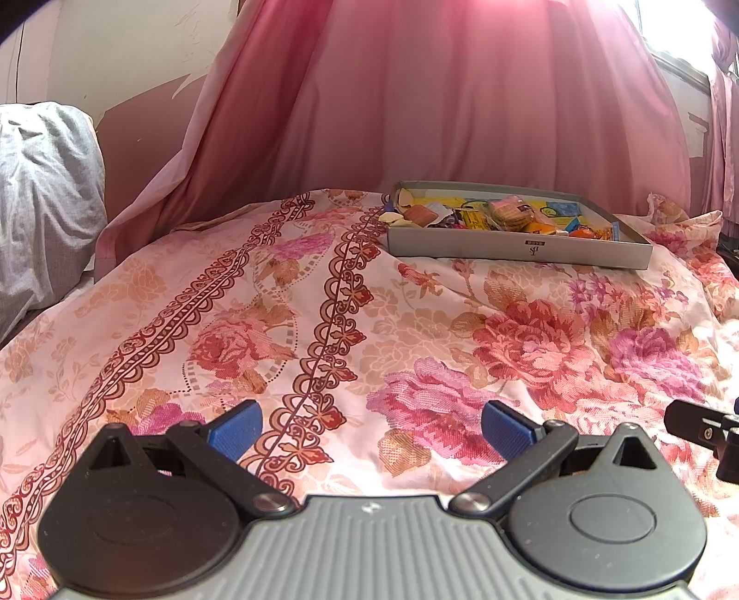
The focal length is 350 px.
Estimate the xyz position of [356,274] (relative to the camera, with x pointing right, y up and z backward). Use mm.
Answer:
(-17, 48, -355)

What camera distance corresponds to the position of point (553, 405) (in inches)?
9.87

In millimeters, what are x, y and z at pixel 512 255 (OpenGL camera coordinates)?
(159, 73, -362)

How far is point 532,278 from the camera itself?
342 mm

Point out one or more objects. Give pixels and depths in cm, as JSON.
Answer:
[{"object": "flowered bedspread", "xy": [416, 333], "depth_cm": 32.8}]

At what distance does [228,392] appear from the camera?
9.56 inches

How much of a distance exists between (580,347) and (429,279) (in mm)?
182

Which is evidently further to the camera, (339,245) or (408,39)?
(408,39)

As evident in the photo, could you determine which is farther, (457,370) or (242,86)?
(242,86)

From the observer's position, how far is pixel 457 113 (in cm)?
59.8

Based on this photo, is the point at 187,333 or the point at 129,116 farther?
the point at 129,116

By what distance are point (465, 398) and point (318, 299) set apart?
0.176 meters

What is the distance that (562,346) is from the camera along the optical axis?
12.67 inches

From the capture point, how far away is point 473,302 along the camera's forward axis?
1.100 feet

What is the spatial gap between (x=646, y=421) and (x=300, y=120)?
698mm

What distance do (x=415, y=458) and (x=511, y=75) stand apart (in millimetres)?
709

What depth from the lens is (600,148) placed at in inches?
22.46

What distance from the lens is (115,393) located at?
0.213m
